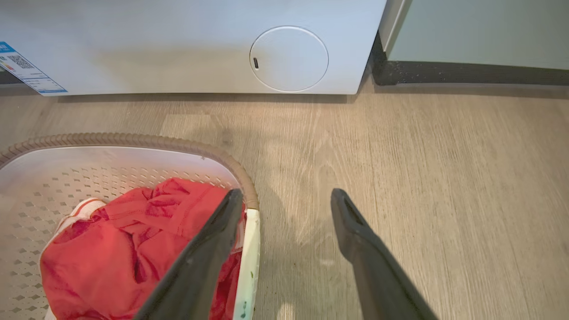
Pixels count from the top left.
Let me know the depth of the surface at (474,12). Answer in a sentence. The surface at (474,12) sits about 23.7cm away.
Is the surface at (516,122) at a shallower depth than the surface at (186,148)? No.
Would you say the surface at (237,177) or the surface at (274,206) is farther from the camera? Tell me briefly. The surface at (274,206), by depth.
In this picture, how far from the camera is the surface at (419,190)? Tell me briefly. Estimated at 32.6cm.
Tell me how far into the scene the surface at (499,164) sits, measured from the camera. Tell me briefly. Depth: 33.2cm.
